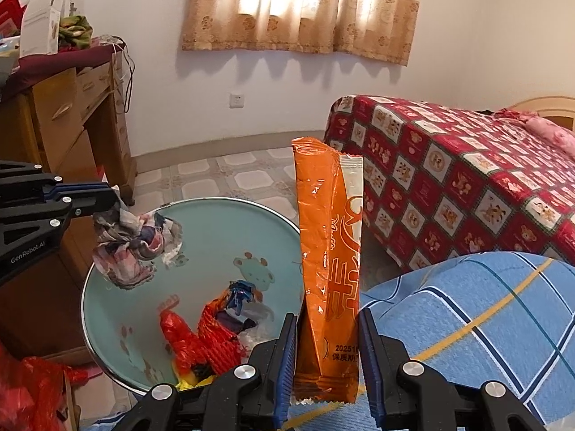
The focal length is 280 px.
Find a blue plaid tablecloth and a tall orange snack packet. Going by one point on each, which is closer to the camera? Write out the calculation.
Blue plaid tablecloth: at (485, 315), depth ≈ 20.2 cm
Tall orange snack packet: at (328, 261), depth ≈ 11.4 cm
Compare the depths: 11.4 < 20.2
Answer: tall orange snack packet
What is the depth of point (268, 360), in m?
0.082
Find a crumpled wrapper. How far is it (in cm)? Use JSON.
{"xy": [131, 243], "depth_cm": 18.3}
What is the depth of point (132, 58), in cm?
89.8
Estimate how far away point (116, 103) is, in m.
0.856
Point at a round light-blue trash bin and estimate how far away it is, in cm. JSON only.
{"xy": [118, 315], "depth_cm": 22.3}
